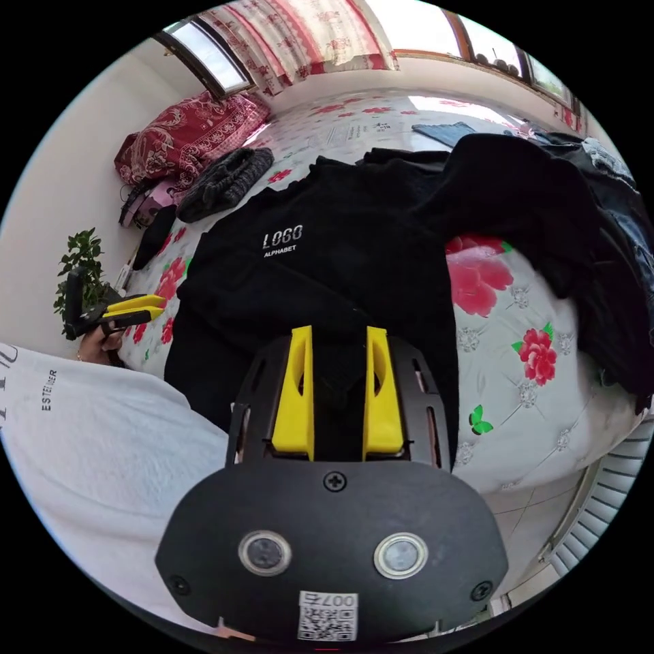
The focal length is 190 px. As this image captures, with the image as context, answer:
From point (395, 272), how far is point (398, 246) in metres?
0.050

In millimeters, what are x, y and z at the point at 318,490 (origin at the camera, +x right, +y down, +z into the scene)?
(-3, 44, 43)

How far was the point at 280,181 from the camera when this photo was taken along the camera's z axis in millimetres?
525

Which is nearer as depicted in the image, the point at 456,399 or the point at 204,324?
the point at 456,399

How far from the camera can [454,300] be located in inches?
10.36

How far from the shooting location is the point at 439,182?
0.284m

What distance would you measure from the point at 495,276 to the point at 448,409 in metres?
0.237

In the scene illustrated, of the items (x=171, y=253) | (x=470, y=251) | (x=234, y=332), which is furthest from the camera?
(x=171, y=253)

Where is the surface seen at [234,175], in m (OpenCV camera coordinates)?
(-0.336, -0.565, 0.496)

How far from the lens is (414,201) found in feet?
0.977

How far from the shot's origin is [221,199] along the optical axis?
0.533 metres

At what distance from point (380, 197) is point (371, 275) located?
0.191 m

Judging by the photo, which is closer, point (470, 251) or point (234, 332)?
point (470, 251)

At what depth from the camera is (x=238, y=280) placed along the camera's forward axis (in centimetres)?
39.7

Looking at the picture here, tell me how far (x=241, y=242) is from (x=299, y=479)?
541 mm

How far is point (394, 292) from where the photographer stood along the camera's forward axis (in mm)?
285

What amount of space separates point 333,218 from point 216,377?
1.343ft

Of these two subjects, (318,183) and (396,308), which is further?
(318,183)

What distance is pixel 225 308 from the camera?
36.8cm

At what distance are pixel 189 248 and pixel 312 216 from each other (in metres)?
0.542

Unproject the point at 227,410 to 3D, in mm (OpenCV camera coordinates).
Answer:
(-190, 144, 315)

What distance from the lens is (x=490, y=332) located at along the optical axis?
23.1 centimetres

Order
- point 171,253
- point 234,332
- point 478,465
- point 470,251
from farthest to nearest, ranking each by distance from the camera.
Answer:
point 171,253 → point 234,332 → point 470,251 → point 478,465
